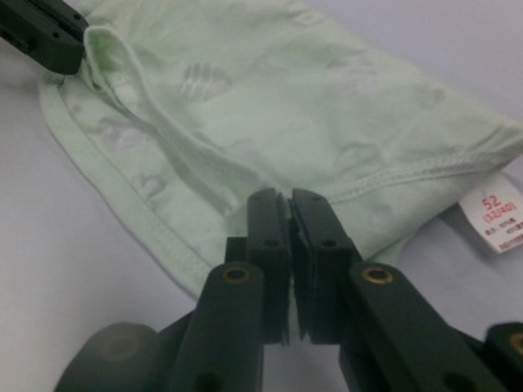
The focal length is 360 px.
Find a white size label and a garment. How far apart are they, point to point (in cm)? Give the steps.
White size label: at (504, 214), depth ≈ 12.2 cm
Garment: at (299, 106), depth ≈ 13.6 cm
Difference in the image plane ≈ 8.0 cm
Depth difference = 13.6 - 12.2 = 1.4 cm
Straight-line distance = √(difference in the image plane² + depth difference²) = √(8.0² + 1.4²) = 8.1 cm
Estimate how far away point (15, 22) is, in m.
0.153
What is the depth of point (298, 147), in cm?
12.0
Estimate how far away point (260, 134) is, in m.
0.131
